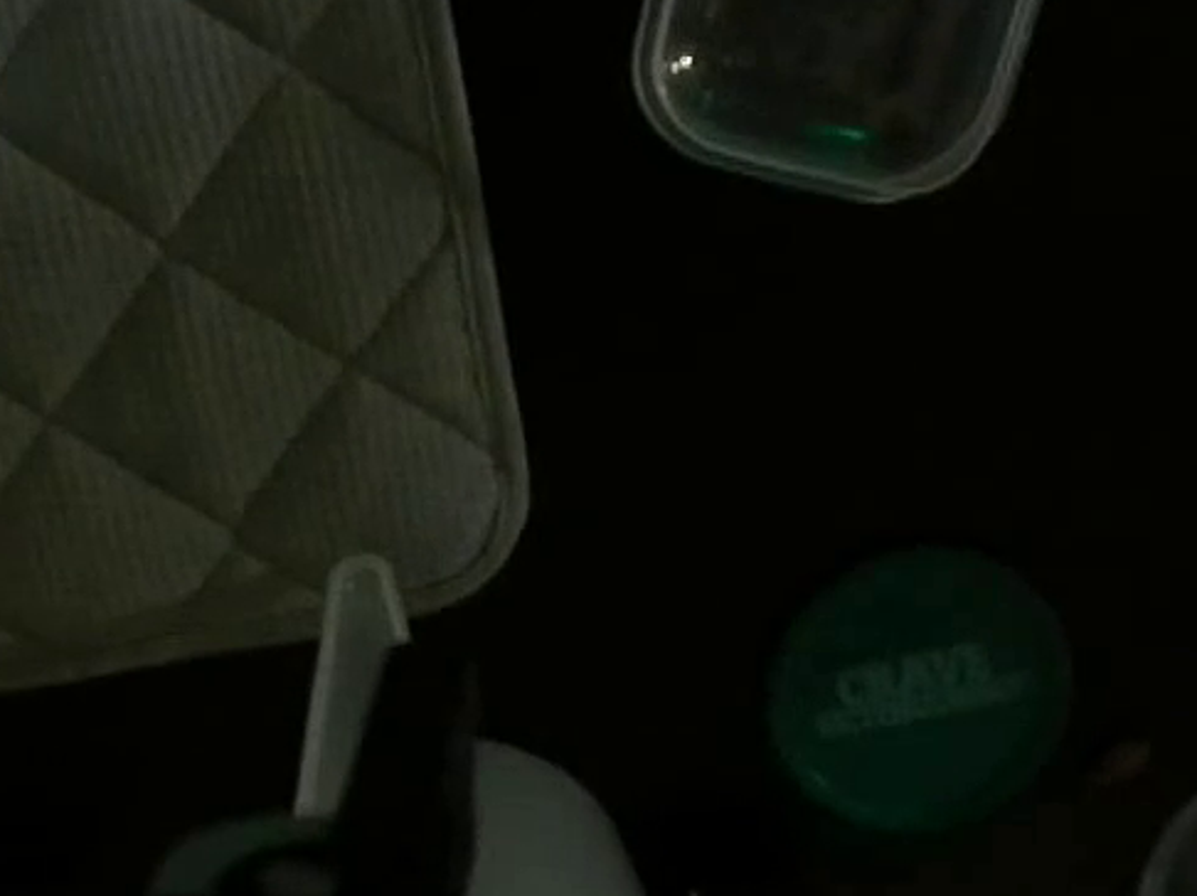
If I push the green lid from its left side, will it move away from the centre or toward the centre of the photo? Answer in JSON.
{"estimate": "away from the centre"}
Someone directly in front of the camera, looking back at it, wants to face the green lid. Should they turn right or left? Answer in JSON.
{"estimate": "left"}
